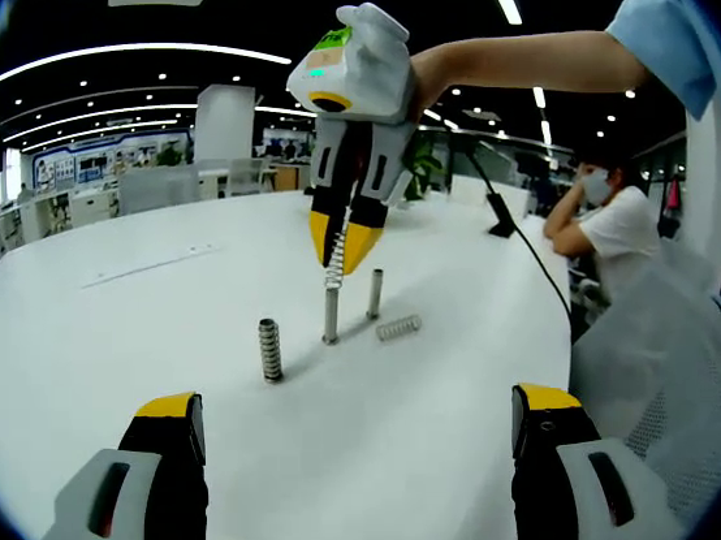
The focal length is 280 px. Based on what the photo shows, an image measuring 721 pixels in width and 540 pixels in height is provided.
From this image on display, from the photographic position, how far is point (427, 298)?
0.378 metres

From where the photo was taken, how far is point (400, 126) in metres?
0.183

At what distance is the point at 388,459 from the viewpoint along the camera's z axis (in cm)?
15.3

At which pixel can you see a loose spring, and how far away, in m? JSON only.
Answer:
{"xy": [398, 327], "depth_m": 0.293}

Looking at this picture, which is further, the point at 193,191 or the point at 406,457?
the point at 193,191

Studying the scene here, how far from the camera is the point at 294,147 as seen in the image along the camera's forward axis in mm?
5711

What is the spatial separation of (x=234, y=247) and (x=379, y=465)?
465mm

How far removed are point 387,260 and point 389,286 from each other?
0.348 feet

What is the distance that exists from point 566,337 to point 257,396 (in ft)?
1.240

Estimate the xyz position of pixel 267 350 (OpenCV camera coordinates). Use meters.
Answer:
(-0.071, 0.062, 0.199)

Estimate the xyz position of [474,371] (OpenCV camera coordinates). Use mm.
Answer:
(112, 99, 242)

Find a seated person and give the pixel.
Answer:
(598, 230)

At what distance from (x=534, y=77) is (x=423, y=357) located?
1.046 ft

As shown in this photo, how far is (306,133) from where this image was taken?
19.112ft

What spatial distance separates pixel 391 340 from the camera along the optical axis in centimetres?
28.5

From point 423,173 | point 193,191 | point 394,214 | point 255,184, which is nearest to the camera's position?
point 423,173

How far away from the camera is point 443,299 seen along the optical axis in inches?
14.92

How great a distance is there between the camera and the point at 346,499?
0.124 meters

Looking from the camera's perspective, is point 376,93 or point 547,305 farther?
point 547,305
